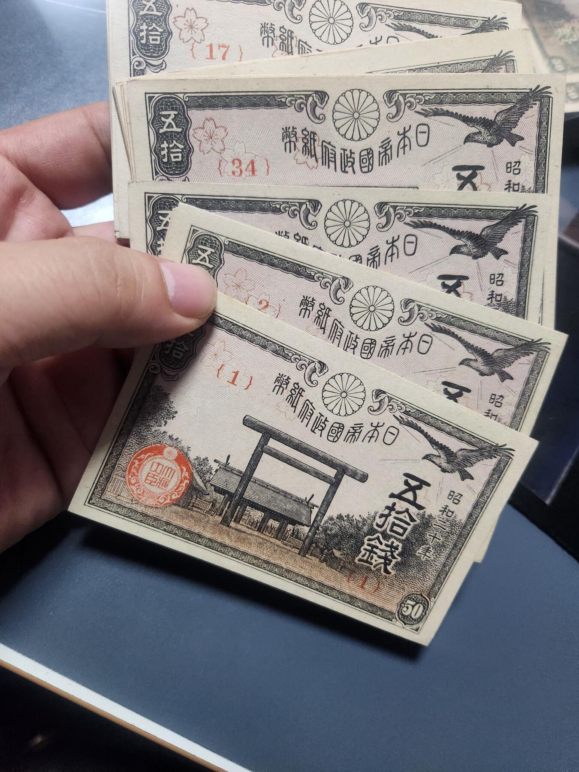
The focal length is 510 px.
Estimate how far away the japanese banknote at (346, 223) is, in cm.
13.2
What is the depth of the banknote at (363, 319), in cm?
13.4
